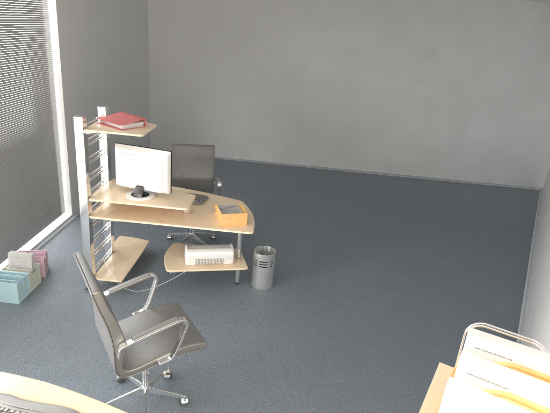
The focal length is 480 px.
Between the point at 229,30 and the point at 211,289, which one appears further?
the point at 229,30

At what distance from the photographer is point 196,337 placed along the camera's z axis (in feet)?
9.62

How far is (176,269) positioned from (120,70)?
376 cm

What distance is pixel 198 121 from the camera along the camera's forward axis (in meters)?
8.30

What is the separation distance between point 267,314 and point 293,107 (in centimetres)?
476

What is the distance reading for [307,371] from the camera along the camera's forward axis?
353cm

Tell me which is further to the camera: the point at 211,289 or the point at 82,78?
the point at 82,78

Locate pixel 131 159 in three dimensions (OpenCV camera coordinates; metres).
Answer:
(-1.21, -0.39, 4.02)

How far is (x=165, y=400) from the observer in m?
3.16

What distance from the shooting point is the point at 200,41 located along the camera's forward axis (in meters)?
7.82

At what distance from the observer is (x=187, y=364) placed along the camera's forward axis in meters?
3.49

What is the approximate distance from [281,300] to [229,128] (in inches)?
181

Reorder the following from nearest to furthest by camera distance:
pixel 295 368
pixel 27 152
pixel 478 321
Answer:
pixel 295 368 < pixel 478 321 < pixel 27 152

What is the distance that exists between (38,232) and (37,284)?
950 mm

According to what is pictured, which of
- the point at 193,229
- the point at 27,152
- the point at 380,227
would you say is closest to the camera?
the point at 27,152

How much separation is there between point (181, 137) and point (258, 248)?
443cm

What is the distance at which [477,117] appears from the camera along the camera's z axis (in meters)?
8.03

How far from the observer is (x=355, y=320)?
4195 mm

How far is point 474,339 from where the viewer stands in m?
1.26

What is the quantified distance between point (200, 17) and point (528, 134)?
5.82 meters

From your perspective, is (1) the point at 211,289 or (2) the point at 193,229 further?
(2) the point at 193,229

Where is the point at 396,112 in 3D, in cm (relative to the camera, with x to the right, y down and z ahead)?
(205, -159, 807)

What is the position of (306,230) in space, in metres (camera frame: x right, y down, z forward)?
(0.39, 0.30, 5.91)
